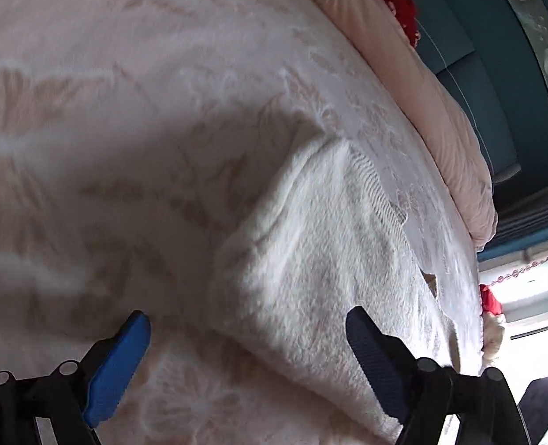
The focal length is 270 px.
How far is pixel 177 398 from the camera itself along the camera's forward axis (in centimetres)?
11.8

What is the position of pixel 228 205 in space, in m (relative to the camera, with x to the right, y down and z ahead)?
(-0.031, -0.012, 0.183)

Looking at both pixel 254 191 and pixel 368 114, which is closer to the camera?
pixel 254 191

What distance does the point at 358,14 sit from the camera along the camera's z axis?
27.55 inches

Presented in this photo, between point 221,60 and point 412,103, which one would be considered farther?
point 412,103

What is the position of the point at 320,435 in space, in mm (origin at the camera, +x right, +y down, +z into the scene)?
(46, 179, 178)

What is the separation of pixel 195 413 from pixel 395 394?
113mm

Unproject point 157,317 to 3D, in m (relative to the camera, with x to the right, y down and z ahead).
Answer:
(-0.061, 0.050, 0.128)

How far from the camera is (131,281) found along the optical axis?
12.4cm

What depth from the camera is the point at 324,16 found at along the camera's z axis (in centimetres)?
67.6

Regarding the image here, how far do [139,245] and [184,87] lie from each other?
13.6 centimetres

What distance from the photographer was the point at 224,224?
175 millimetres

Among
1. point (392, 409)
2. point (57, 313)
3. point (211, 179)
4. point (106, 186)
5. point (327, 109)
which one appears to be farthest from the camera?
point (327, 109)

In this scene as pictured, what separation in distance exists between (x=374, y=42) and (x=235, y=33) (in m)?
0.73

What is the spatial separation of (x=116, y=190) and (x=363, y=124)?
42.3cm

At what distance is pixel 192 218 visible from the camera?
0.531 ft

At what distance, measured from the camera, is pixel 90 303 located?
10.6 cm

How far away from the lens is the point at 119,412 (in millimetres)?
93

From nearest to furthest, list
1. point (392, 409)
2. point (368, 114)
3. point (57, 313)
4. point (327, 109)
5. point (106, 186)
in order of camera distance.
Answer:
point (392, 409) → point (57, 313) → point (106, 186) → point (327, 109) → point (368, 114)

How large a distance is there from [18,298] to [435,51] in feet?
6.81

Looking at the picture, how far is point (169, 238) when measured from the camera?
14.7 centimetres

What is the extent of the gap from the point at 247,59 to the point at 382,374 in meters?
0.31

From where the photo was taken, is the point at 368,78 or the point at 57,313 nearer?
the point at 57,313
